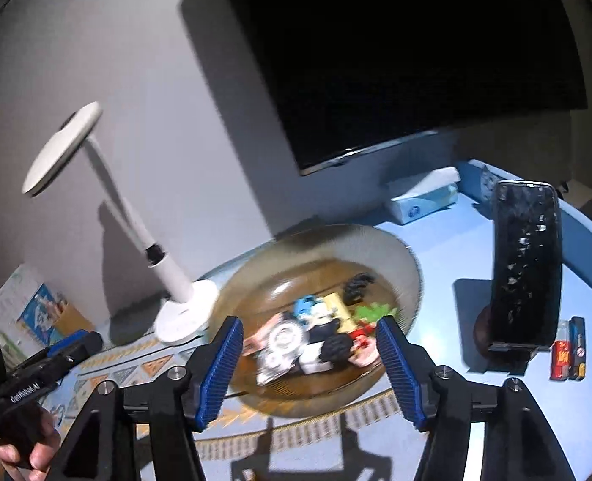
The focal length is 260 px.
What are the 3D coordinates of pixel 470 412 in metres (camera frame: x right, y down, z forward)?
(0.050, 0.049, 0.050)

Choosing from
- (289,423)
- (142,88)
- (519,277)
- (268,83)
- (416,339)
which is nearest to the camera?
(519,277)

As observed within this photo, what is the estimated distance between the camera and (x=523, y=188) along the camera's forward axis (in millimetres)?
182

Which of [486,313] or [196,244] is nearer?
[486,313]

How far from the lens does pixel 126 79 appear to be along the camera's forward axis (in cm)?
32.7

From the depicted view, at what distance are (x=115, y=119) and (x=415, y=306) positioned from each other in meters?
0.558

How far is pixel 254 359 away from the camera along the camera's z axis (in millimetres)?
295

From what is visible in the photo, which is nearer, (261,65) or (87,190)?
(261,65)

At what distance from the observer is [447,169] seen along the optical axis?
0.404 meters

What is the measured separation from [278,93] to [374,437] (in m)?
0.418

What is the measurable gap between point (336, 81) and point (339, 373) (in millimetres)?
373

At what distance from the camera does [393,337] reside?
0.095 meters

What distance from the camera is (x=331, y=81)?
1.003ft

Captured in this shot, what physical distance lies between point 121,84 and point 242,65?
228mm

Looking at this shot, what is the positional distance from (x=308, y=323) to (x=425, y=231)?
0.882 feet

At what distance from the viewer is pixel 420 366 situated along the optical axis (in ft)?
0.248

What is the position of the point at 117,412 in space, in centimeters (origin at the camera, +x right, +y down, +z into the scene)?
(-5.7, 5.3, 5.4)

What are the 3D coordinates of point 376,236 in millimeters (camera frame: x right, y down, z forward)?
(112, -6, 351)

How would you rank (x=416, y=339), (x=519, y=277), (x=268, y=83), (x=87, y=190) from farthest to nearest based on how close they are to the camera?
1. (x=87, y=190)
2. (x=268, y=83)
3. (x=416, y=339)
4. (x=519, y=277)

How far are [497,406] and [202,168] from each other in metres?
0.490

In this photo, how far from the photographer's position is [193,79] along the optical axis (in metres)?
0.359

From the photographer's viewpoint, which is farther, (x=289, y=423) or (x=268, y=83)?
(x=268, y=83)

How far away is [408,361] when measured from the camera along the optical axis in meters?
0.079
